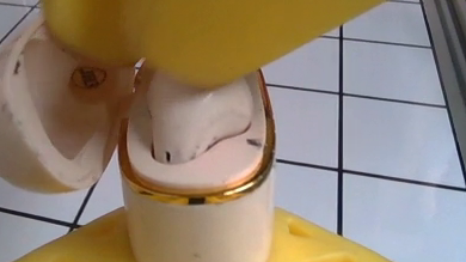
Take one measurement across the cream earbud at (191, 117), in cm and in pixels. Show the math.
Real size ≈ 1.3 cm
Opposite edges: (152, 117), (250, 119)
Size in pixels = √((250 - 152)² + (119 - 117)²) = 98 px
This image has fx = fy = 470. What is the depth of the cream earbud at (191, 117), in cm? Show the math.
Distance = focal length × real size / size in pixels = 470 × 1.3 / 98 = 6.2 cm
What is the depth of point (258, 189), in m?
0.060
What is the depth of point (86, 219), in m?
0.374
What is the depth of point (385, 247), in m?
0.342
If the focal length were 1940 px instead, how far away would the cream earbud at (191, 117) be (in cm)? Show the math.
Distance = focal length × real size / size in pixels = 1940 × 1.3 / 98 = 25.7 cm
